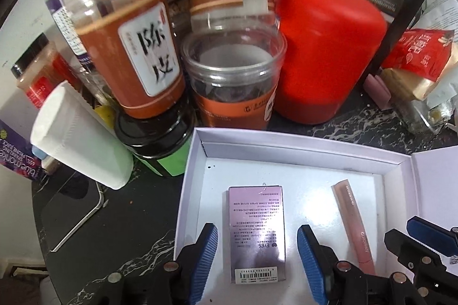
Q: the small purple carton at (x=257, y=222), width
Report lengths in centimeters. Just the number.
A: 4.8
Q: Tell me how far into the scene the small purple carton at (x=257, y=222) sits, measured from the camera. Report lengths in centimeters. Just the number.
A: 17.2
